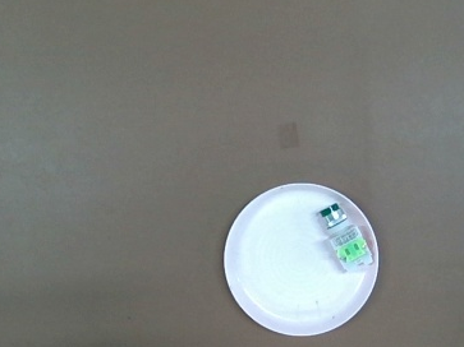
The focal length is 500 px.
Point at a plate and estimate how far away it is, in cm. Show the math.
Position in the image: (286, 277)
Opposite edges: (301, 184), (301, 334)
Size in the image = 334 - 184 = 150 px
Real size ≈ 18.2 cm
Depth = focal length × real size / size in the image = 500 × 18.2 / 150 = 60.7 cm
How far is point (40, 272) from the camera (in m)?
0.615
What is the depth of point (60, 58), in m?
0.595
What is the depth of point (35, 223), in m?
0.611
